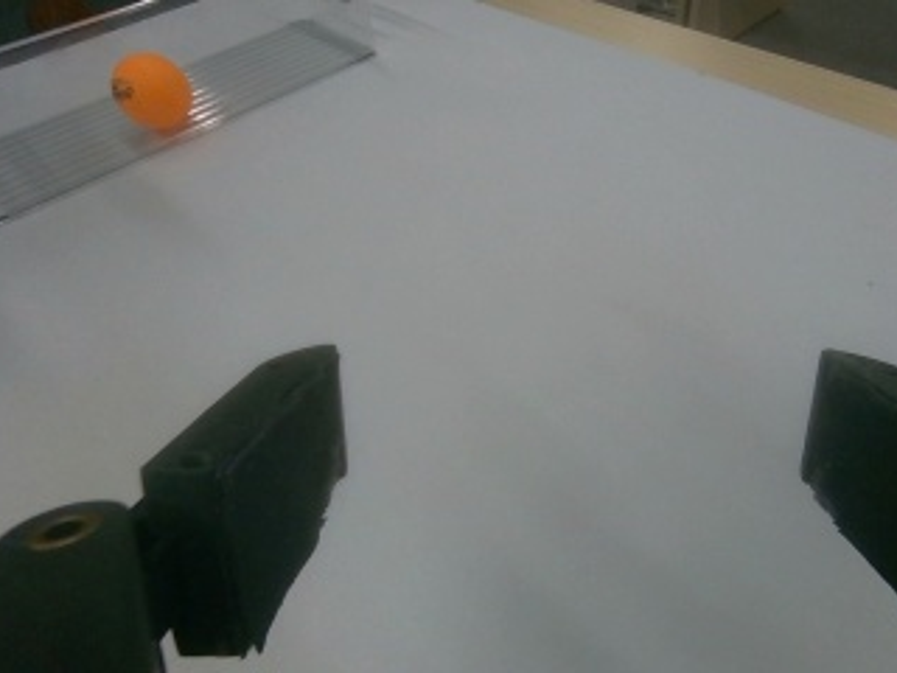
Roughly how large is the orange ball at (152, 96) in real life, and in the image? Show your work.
Physical span ≈ 3.9 cm
Endpoints: (152, 54), (152, 127)
Span in the image = 127 - 54 = 73 px
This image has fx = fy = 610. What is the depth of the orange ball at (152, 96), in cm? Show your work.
Distance from the camera = focal length × physical span / span in the image = 610 × 3.9 / 73 = 32.6 cm
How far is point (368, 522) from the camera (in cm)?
19.6
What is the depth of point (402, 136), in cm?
34.9
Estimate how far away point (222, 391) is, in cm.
23.3
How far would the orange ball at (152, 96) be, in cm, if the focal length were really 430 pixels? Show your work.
Distance from the camera = focal length × physical span / span in the image = 430 × 3.9 / 73 = 23.0 cm
